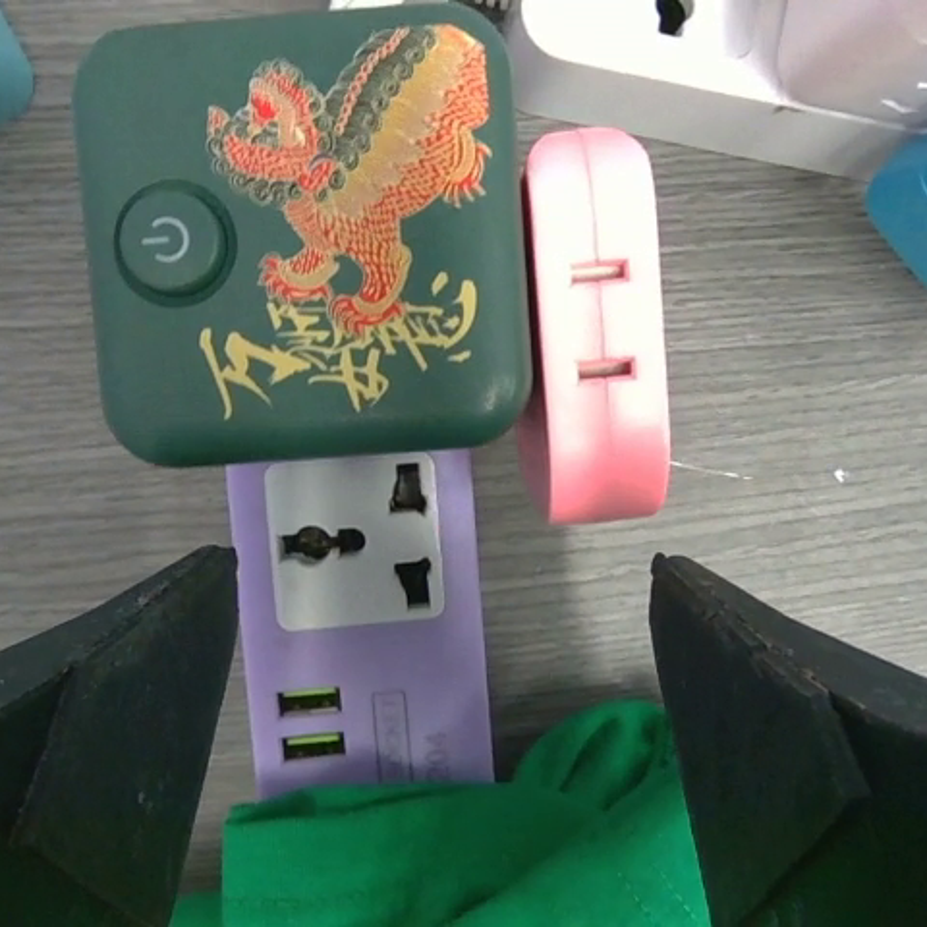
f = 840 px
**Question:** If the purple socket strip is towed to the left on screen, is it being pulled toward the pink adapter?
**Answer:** no

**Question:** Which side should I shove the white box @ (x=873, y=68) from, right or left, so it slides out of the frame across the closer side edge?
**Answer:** left

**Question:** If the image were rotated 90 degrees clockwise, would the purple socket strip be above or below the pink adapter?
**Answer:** above

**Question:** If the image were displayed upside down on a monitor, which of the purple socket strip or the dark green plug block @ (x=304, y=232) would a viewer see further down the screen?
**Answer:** the dark green plug block

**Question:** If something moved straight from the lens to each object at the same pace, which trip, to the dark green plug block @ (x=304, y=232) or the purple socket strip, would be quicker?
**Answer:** the dark green plug block

